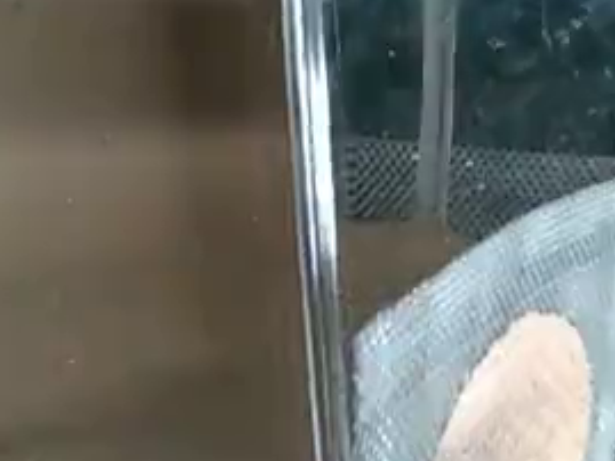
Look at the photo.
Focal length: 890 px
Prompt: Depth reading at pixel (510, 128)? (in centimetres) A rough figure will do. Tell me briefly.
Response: Somewhere near 21cm.

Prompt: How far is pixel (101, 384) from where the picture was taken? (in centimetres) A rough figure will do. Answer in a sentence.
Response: It's 21cm away.

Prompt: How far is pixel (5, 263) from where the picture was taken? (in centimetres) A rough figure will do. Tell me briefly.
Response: Around 20cm.

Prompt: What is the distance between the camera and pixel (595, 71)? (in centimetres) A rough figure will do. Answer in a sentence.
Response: It's 20cm away.

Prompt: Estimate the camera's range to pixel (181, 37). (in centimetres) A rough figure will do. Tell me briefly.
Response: Around 19cm.

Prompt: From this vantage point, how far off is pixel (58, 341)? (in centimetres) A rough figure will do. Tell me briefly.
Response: Roughly 20cm.

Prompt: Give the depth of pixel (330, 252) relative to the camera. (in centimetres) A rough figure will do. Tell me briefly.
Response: Around 20cm.

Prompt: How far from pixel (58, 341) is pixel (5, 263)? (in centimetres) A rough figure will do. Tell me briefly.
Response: roughly 2cm

